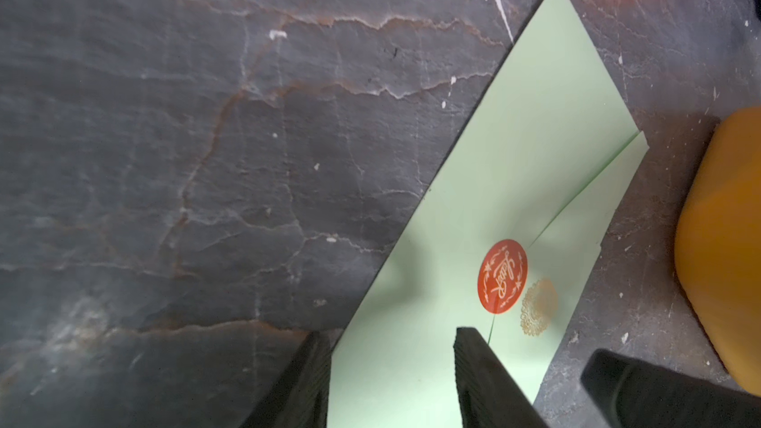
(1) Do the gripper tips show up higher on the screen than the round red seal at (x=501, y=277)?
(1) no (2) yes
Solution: (1) no
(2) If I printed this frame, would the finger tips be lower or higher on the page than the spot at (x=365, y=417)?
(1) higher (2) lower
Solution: (1) higher
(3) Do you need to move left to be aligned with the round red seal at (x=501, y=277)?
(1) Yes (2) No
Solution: (2) No
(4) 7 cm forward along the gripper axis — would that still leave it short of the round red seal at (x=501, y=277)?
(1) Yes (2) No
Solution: (2) No
